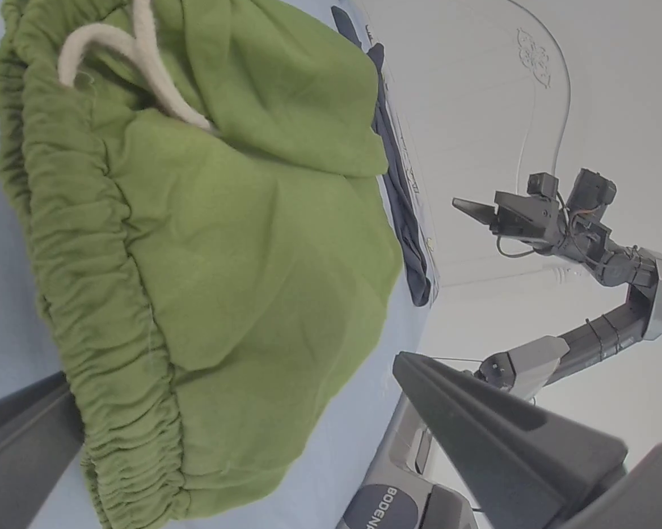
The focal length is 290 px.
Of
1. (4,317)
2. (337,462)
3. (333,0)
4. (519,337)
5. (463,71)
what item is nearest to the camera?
(4,317)

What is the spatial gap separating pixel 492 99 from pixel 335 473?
108.8 centimetres

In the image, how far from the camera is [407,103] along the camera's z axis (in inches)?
38.08

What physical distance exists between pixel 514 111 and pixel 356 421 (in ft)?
3.358

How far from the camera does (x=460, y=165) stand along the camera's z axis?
93.7 cm

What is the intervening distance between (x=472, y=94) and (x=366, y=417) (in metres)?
1.017

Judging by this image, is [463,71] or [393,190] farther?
[463,71]

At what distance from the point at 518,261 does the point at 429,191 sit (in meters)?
0.373

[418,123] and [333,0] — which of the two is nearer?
[333,0]

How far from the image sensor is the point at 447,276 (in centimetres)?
101.3

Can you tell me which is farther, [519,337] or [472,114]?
[472,114]

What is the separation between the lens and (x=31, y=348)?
61 mm

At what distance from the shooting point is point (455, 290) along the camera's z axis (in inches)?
39.40

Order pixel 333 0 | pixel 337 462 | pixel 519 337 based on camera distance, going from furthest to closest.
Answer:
pixel 519 337, pixel 333 0, pixel 337 462

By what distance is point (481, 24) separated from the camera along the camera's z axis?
80.8cm

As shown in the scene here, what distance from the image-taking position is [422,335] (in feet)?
2.476

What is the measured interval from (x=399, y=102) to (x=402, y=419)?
0.983 m

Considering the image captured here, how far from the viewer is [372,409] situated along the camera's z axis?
34.6 cm

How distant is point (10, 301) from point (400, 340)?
516 mm

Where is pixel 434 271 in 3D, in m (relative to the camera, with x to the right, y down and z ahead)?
(0.341, 0.026, 0.979)

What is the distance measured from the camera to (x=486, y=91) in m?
0.858

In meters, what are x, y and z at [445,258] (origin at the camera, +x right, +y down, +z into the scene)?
(0.392, -0.015, 1.006)

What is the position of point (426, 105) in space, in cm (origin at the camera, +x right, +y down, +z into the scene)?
(35.8, -53.9, 94.5)
